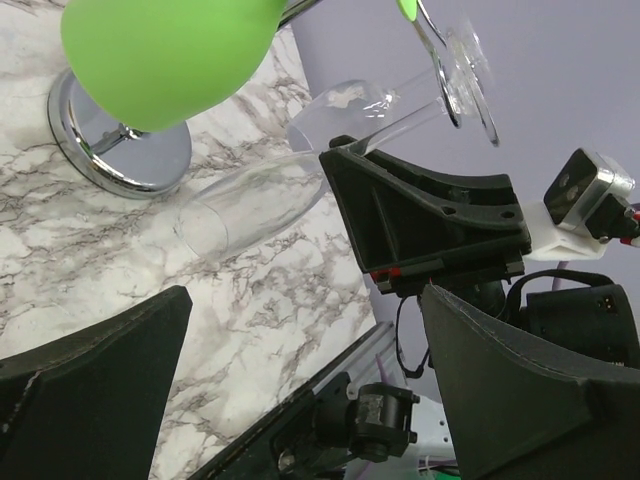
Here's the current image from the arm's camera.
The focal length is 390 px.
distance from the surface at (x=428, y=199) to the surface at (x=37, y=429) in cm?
20.4
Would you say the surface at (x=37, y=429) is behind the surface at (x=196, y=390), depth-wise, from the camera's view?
no
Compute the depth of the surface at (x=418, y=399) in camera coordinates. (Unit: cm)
48.9
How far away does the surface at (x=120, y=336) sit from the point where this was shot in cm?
9.8
